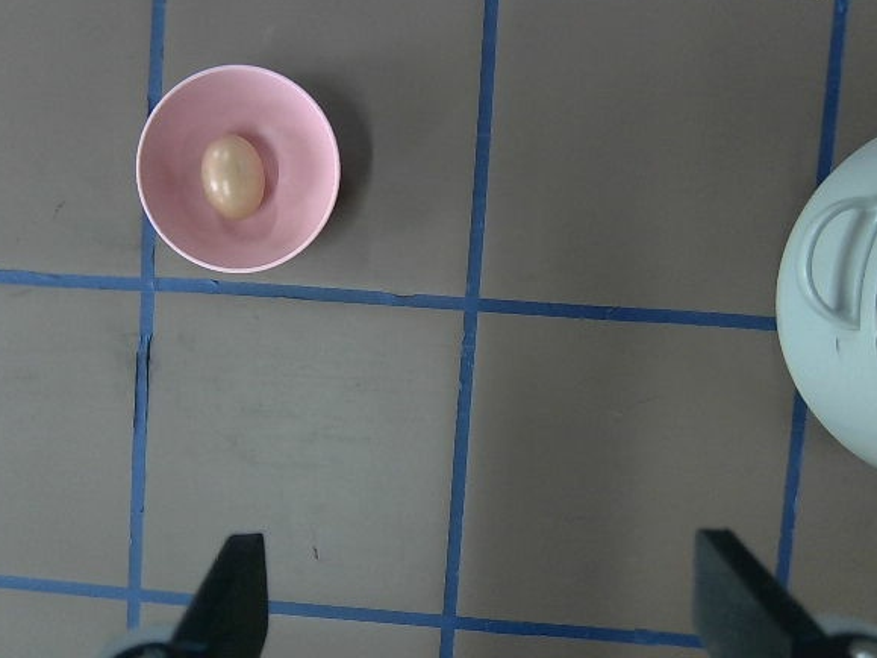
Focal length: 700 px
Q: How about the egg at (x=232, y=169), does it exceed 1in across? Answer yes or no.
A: Yes.
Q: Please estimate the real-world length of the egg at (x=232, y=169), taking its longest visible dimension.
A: 5.9cm.
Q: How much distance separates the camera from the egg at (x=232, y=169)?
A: 48.0cm.
